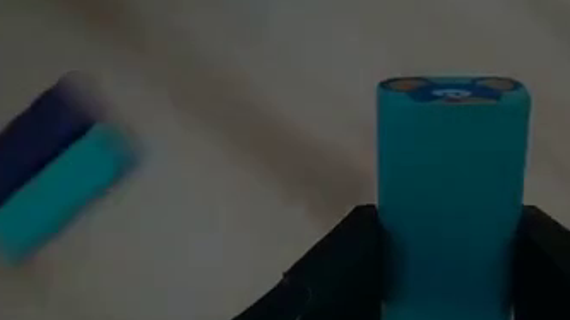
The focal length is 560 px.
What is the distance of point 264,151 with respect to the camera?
0.926ft

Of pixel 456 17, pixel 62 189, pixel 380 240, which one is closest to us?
pixel 380 240

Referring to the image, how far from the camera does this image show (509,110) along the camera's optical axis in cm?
8.0

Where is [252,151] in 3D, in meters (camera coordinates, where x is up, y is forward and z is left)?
(0.004, 0.284, 0.015)

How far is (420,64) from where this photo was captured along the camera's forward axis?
0.260m

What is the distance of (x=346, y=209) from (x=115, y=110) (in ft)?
0.412

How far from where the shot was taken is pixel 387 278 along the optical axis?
0.306ft

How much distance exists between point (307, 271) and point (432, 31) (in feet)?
0.677

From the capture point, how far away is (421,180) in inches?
3.39

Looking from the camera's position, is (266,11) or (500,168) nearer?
(500,168)

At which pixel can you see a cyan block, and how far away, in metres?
(451, 165), 0.084 metres

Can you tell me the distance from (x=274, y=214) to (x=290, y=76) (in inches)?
2.72

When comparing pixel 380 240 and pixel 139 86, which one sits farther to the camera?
pixel 139 86

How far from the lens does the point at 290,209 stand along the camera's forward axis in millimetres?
283

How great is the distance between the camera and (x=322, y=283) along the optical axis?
0.237 ft

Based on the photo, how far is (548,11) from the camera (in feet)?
0.796

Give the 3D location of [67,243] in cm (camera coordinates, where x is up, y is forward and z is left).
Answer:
(-4.2, 31.2, 10.9)

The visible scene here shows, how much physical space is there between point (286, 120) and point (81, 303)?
14.4cm
